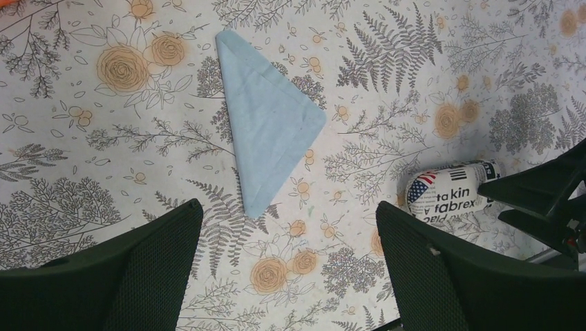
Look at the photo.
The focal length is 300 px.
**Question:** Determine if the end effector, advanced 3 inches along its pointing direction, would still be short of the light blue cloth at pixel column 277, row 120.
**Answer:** Yes

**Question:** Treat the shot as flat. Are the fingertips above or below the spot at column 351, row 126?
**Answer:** Below

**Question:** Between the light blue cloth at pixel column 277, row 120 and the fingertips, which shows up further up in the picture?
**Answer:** The light blue cloth at pixel column 277, row 120

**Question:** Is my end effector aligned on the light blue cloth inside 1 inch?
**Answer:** No

